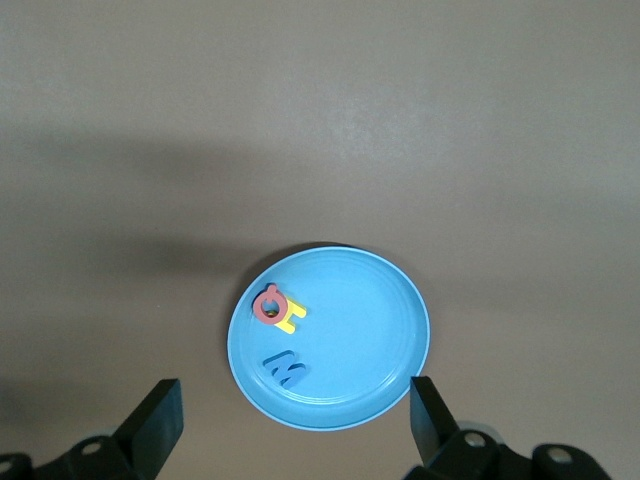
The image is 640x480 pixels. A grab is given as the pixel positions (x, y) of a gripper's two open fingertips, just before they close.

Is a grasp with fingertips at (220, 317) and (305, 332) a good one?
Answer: Yes

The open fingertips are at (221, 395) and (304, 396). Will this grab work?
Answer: No

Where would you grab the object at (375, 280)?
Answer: [[223, 345], [311, 355]]

